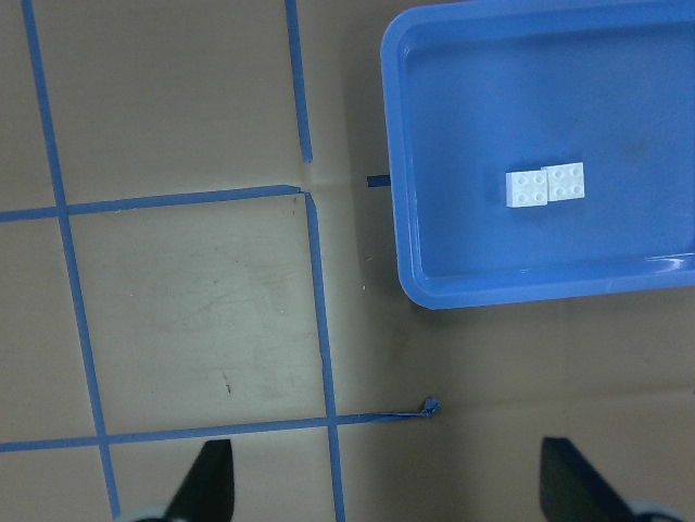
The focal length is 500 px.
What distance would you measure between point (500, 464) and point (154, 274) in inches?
15.99

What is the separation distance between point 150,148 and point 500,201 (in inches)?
13.32

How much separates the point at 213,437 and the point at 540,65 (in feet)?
1.601

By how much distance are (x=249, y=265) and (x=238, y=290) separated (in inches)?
1.09

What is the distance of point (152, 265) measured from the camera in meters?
0.498

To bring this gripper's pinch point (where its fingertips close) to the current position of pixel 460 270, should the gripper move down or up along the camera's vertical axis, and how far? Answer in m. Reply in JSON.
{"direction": "up", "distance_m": 0.050}

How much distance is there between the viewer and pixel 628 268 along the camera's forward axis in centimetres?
48.6

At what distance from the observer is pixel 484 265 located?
1.627 ft

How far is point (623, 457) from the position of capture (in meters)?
0.529

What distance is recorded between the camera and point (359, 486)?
53.5 centimetres

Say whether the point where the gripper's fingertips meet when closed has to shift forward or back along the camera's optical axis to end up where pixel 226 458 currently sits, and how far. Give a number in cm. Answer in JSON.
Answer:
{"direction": "back", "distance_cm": 2.3}

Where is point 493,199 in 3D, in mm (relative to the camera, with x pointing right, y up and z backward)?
(138, 61, -486)

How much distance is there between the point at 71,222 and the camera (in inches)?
19.31

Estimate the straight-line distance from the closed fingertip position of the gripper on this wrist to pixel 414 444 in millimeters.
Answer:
394

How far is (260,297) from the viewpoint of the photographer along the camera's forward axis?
502 millimetres

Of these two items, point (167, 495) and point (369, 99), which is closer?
point (369, 99)

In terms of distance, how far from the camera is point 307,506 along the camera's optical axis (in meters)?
0.538

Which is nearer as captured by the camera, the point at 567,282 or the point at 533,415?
the point at 567,282

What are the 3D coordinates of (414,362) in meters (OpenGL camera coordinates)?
(0.065, -0.101, -0.513)

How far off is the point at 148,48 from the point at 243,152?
0.417 feet

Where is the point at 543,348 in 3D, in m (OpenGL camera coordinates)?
(0.196, -0.086, -0.510)

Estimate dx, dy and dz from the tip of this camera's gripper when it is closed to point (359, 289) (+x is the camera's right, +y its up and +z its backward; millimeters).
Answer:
(-3, 31, -341)

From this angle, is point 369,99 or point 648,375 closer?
point 369,99

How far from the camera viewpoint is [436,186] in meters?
0.483

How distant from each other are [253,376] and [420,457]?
194mm
